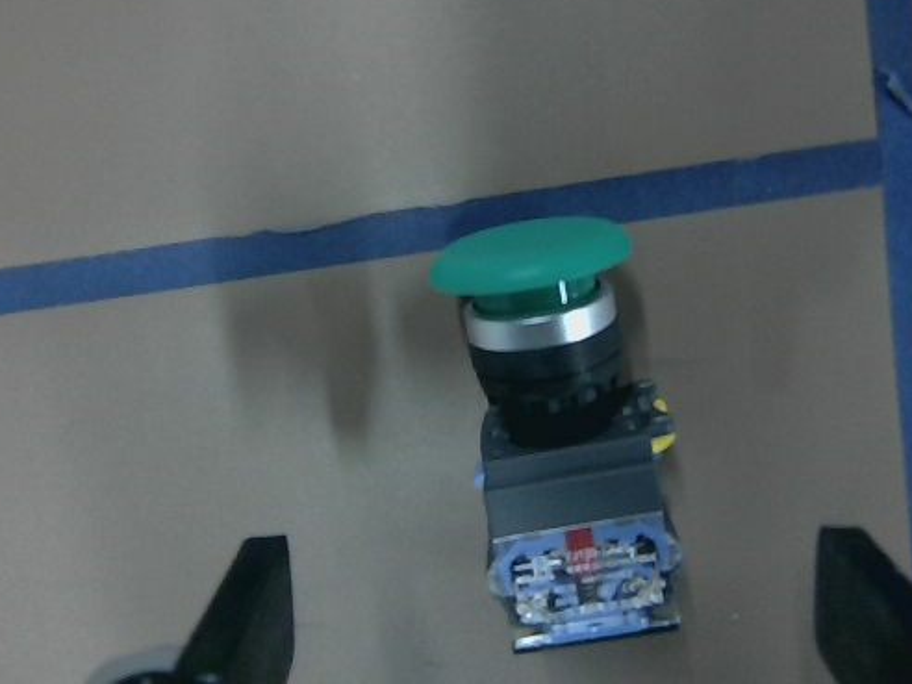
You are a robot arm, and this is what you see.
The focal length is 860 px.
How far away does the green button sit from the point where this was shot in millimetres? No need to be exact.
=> 150 millimeters
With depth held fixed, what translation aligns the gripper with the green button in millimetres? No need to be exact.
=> left 2 millimeters, up 55 millimeters
